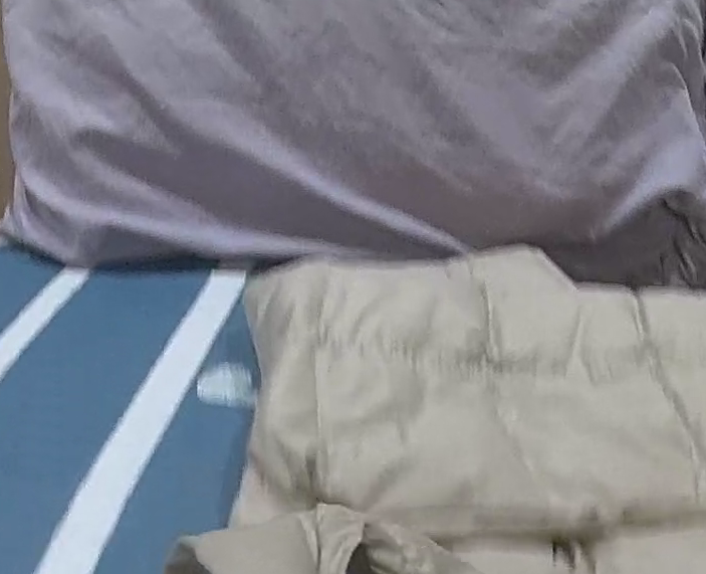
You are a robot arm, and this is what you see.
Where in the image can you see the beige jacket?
611,442
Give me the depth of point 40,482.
approximately 11.3 inches
